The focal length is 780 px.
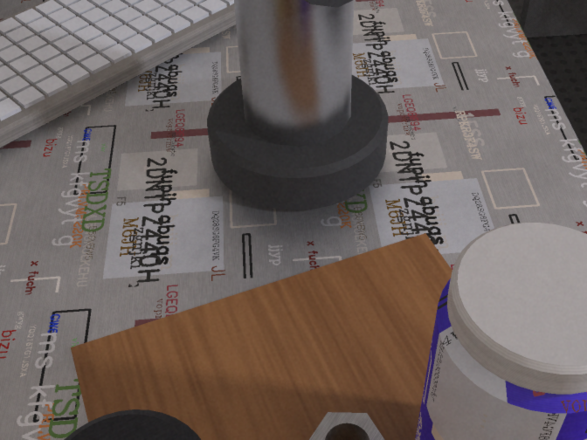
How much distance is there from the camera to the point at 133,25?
617mm

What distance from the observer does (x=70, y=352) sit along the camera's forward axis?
42.2cm

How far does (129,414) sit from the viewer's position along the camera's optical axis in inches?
9.44

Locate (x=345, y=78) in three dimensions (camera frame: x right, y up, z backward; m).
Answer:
(0.031, 0.085, -0.467)

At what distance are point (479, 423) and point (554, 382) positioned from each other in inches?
1.49

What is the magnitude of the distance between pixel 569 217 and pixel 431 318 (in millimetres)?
122

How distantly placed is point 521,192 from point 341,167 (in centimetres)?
12.1

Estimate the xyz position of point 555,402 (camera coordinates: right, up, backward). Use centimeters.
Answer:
(8.4, -5.9, -25.1)

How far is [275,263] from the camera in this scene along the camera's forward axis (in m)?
0.462

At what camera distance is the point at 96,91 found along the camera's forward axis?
1.888 ft

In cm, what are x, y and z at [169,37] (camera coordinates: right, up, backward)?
(-9.6, 14.2, -60.9)

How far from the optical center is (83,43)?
0.607 metres

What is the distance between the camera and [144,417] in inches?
9.40

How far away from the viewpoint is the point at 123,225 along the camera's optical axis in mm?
487

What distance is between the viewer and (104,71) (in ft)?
1.903

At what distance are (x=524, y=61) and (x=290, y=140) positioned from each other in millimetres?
227

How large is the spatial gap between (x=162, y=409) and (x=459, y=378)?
18.2 centimetres

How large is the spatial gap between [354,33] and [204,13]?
0.397ft
